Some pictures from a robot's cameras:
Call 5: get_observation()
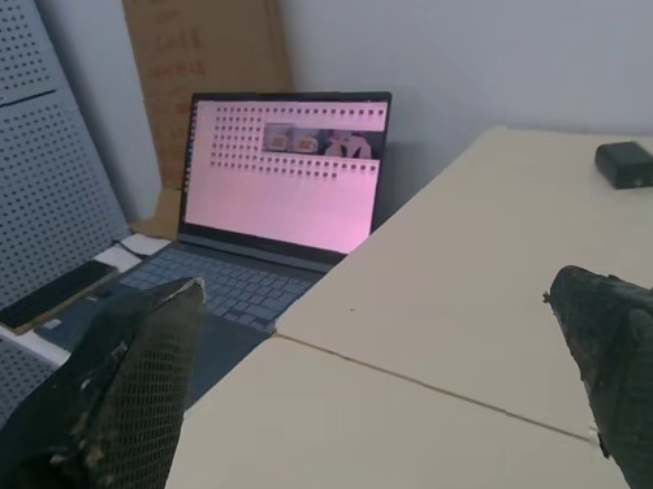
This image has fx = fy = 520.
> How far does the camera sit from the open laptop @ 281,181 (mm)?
748 mm.
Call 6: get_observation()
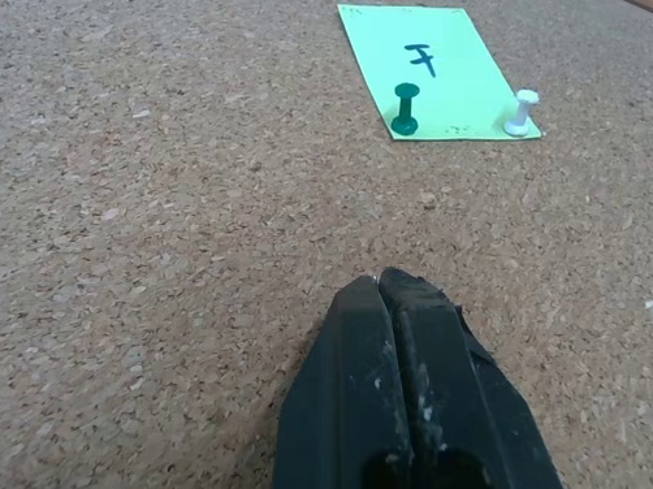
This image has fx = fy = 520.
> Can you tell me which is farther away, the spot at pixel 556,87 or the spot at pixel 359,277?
The spot at pixel 556,87, it's more distant.
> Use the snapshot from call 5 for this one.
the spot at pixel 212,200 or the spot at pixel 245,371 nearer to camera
That would be the spot at pixel 245,371.
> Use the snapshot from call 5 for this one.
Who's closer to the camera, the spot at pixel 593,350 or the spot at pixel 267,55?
The nearer one is the spot at pixel 593,350.
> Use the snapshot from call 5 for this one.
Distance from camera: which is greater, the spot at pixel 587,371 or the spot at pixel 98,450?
The spot at pixel 587,371 is further away.
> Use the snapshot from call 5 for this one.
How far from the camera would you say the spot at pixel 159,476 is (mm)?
It's roughly 76 mm from the lens.
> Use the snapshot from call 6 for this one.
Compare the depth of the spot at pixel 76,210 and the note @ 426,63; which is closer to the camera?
The spot at pixel 76,210 is the nearer one.
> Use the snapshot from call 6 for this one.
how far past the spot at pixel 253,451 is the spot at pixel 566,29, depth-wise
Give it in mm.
Estimated 127 mm.
